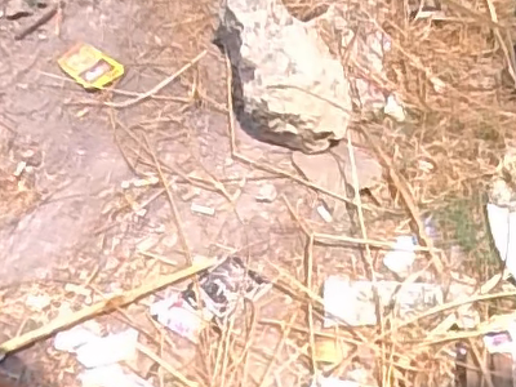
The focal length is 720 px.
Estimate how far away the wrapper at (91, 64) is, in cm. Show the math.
Edges: (66, 52), (114, 83)
Actual size ≈ 9.2 cm
Size in the image = sqrt((114 - 66)^2 + (83 - 52)^2) = 57 px
Depth = focal length * actual size / size in the image = 720 * 9.2 / 57 = 116.2 cm
